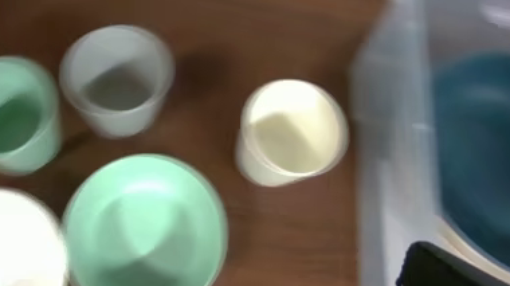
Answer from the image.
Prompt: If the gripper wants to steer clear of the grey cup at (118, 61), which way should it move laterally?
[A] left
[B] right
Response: [B] right

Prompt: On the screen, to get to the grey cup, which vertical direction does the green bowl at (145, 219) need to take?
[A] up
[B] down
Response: [A] up

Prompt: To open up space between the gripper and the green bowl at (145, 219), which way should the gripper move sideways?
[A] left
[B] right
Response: [B] right

